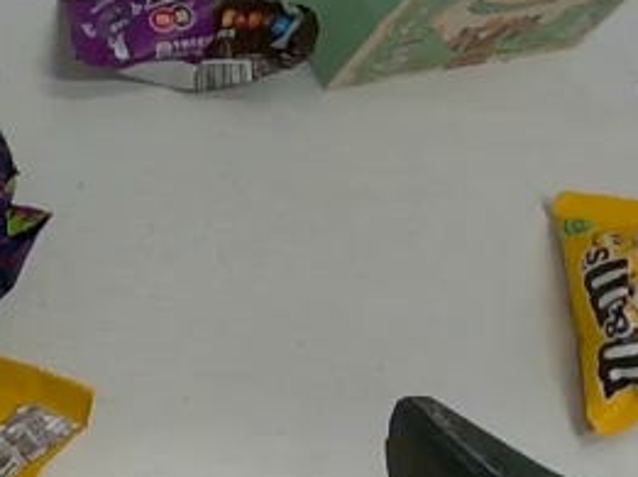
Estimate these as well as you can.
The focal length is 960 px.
**What's the z-distance of the surface at column 86, row 346 from the camera (cm)?**
37.9 centimeters

**Please report the distance between the lens and the surface at column 184, row 311. Measure in cm.**
41.0 centimeters

**Could you work out the distance between the surface at column 367, row 475 and the surface at column 292, row 436 (cm)?**
3.8 centimeters

**Give the depth of the surface at column 367, row 475 relative to the camera. Measure in cm.**
41.7 centimeters

**Find the distance between the surface at column 201, row 59 and the camera. Measure in cm.**
45.7 centimeters

**What's the distance between the surface at column 223, row 470 and the surface at column 201, row 59 (cm)?**
19.3 centimeters

**Does the gap between the lens and the surface at column 563, row 135 exceed 130 centimeters?**
no

**How far is the surface at column 223, row 470 from where the picture was taken (cm)?**
38.3 centimeters

